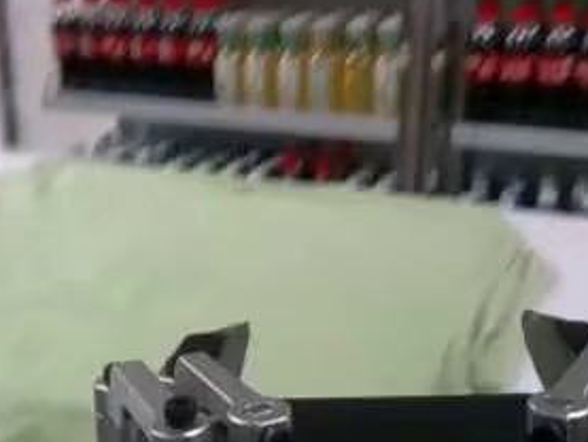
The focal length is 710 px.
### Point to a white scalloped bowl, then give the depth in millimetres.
I can't answer that: there isn't a white scalloped bowl in the photo.

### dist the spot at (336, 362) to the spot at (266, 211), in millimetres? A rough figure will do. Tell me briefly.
Somewhere around 174 mm.

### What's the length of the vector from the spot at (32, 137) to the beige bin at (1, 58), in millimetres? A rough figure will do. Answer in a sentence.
I don't see the beige bin anywhere in the frame.

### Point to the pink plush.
There isn't a pink plush in this view.

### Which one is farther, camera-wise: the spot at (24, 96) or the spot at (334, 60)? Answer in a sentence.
It's the spot at (24, 96).

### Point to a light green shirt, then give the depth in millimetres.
(149, 296), 410 mm

